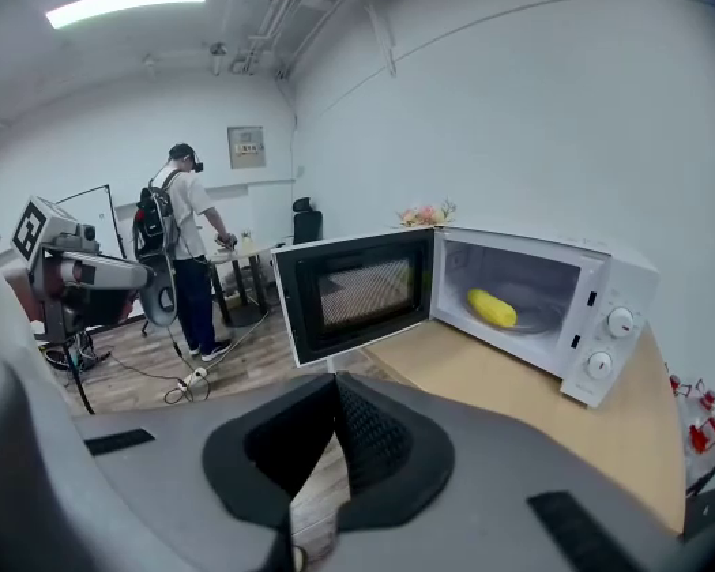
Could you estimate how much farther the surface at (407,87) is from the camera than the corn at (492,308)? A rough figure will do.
It's 0.65 metres farther away.

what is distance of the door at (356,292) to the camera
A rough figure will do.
Depth: 0.42 metres.

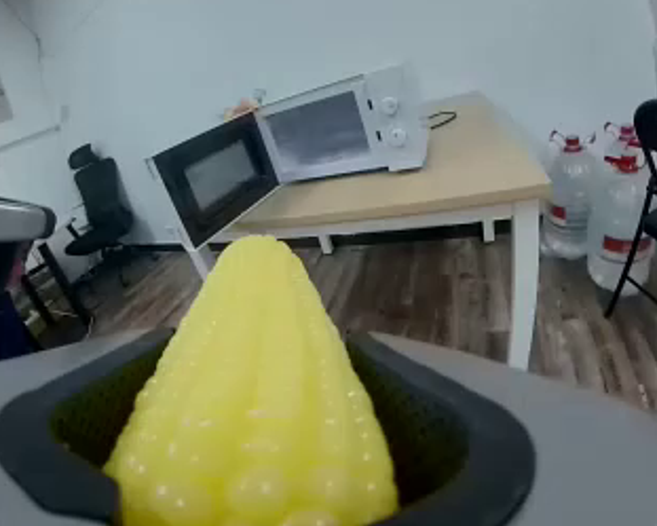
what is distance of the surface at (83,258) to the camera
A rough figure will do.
Depth: 2.48 metres.

